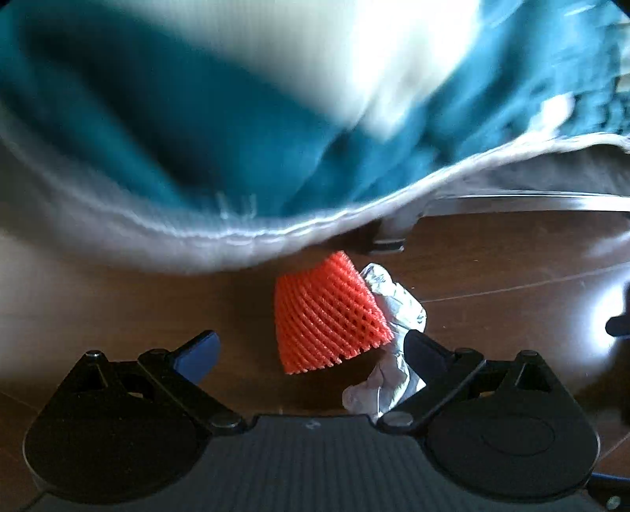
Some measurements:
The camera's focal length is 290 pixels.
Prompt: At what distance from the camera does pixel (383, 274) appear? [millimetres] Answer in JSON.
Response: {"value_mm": 221}

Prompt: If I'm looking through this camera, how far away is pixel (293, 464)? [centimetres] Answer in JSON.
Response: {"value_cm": 4.5}

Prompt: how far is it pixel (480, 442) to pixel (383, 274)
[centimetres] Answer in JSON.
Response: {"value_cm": 18.0}

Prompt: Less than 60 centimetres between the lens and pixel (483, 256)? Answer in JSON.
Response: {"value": true}

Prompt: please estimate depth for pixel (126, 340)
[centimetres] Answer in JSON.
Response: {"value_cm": 25.1}

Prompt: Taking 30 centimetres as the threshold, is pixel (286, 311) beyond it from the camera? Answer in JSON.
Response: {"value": false}

